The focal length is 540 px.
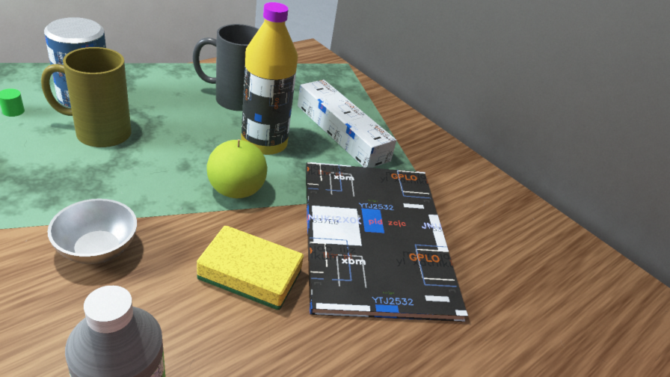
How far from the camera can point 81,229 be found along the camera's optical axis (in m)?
0.597

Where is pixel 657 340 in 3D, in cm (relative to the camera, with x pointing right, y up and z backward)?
(36.5, -17.2, -61.3)

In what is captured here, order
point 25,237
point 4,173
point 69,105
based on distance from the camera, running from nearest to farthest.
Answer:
point 25,237
point 4,173
point 69,105

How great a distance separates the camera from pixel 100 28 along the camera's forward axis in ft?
2.440

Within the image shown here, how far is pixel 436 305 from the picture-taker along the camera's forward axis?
1.929ft

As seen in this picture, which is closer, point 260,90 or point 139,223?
point 139,223

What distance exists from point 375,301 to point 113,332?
0.288m

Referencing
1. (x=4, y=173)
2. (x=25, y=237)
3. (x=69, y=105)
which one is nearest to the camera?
(x=25, y=237)

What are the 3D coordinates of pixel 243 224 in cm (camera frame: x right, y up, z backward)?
(-11.0, -4.3, -65.3)

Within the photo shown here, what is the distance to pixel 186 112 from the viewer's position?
0.814m

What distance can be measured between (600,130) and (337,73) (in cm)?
45.1

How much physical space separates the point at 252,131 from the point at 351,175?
0.148 meters

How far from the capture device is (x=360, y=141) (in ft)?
2.516

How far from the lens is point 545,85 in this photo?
795 mm

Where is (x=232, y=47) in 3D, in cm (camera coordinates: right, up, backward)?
(-14.6, 20.1, -77.2)

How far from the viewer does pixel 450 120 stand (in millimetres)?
955

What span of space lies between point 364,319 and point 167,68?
56.8cm

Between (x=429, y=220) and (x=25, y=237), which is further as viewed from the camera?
(x=429, y=220)

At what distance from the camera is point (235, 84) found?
809 mm

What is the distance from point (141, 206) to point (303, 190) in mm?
203

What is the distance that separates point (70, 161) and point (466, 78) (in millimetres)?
612

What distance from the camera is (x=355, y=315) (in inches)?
22.56
